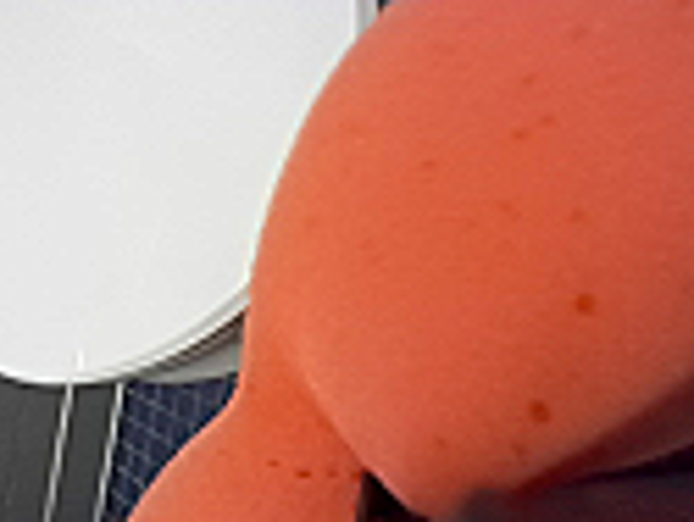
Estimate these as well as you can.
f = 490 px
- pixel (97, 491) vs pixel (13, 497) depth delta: 5.2 in
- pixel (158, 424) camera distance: 35.7 in
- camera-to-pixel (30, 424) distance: 33.4 in
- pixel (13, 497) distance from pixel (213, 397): 16.1 in
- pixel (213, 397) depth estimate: 33.0 in
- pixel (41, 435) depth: 34.1 in
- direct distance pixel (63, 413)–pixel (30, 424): 2.3 in
